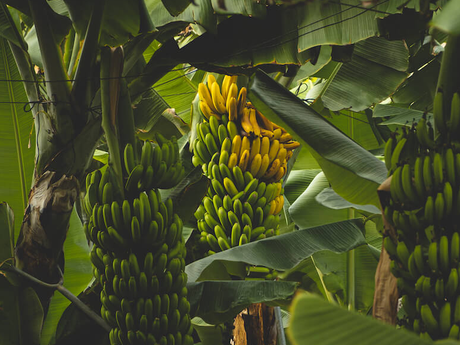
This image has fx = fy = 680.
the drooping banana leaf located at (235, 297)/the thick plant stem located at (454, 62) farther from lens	the drooping banana leaf
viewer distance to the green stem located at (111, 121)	271.3 cm
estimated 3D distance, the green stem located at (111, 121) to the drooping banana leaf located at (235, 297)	86.0 cm
